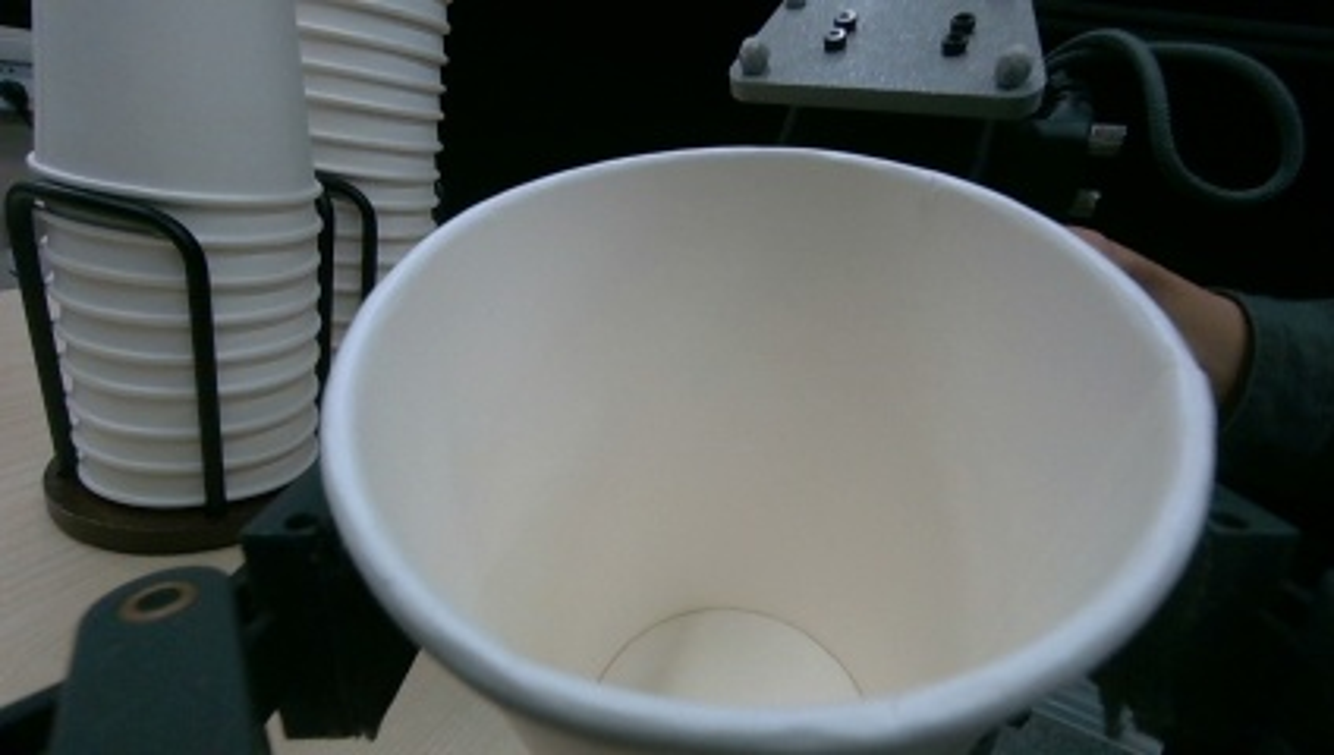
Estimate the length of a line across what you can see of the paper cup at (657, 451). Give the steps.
Actual span ≈ 7.8 cm
Edge pixels: (325, 451), (1212, 451)
Apparent span = 1212 - 325 = 887 px
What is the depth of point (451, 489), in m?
0.08
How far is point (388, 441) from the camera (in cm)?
7.0
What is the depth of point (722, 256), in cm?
10.9
